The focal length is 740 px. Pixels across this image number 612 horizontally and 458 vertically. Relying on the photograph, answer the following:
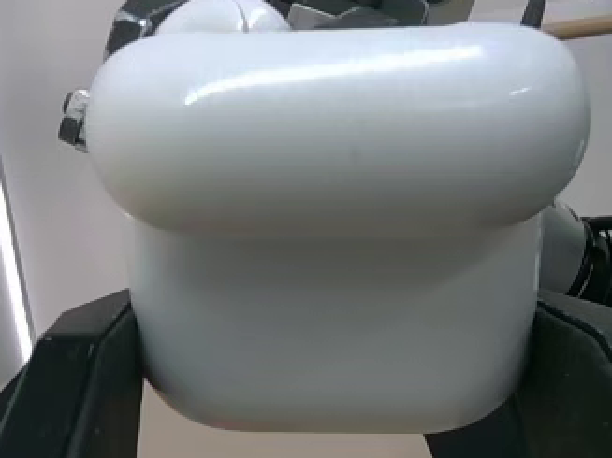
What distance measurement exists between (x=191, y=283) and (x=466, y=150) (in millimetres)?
34

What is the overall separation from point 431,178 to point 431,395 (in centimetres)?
2.9

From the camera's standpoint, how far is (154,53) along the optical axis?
73 millimetres

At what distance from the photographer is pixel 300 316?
0.282ft

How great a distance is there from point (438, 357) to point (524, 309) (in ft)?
0.04

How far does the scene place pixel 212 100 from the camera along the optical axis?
0.07 m

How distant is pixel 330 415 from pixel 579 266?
23.2cm

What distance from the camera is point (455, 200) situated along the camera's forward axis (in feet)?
0.24

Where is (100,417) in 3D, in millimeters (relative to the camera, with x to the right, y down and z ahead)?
(-20, 18, 69)

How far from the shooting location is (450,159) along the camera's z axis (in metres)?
0.07

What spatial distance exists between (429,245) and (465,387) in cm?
1.8

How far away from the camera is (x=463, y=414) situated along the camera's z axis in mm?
87

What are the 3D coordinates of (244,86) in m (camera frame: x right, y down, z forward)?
(-0.006, -0.013, 0.070)

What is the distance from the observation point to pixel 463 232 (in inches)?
3.11

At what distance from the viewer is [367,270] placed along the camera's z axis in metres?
0.08

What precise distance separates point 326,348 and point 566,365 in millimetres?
27

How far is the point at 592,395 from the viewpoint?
0.248ft

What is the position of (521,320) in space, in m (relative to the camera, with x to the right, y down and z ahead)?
(0.025, 0.011, 0.087)
